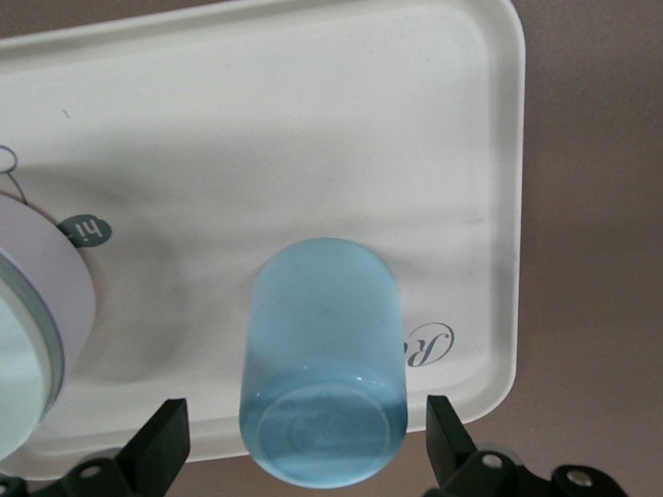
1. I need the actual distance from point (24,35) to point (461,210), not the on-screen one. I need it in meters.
0.194
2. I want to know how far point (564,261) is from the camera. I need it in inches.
7.9
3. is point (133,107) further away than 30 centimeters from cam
nope
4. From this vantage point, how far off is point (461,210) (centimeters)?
18.6
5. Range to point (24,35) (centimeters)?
15.6
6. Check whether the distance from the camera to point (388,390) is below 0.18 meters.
yep
